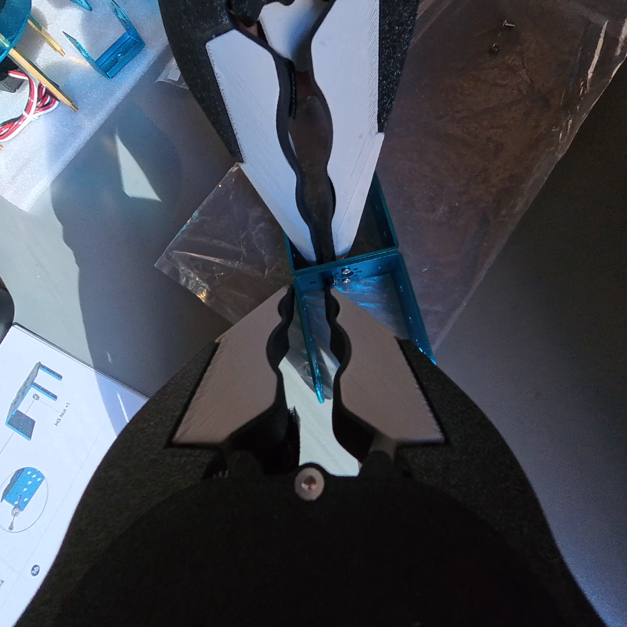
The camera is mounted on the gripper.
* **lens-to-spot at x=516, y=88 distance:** 16.8 centimetres
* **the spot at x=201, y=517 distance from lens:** 4.7 centimetres
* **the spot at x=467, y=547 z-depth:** 4.3 centimetres
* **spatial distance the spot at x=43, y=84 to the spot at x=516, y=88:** 33.0 centimetres
